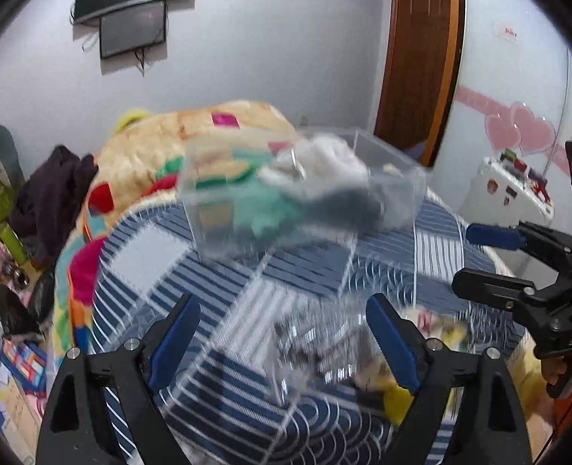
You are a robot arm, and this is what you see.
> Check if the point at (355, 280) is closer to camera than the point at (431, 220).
yes
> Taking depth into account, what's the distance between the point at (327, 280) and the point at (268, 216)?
7.8 centimeters
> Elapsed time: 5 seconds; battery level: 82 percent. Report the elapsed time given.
The elapsed time is 5 seconds.
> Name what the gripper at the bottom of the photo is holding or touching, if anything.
Nothing clearly; a patterned bundle is just beyond it
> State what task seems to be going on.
The robot seems to be sorting or picking up soft items near a clear plastic bin.
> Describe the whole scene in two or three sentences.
A clear plastic bin with light-coloured and green items inside sits on a surface covered with blue and white striped, patchwork-style fabric. In front of it are a crumpled bundle with a grey and white pattern and some yellow and multicoloured items, with black gripper parts at the bottom and right edges. Behind are a colourful blanket, a pale wall, a brown wooden door or panel and pink heart decorations.
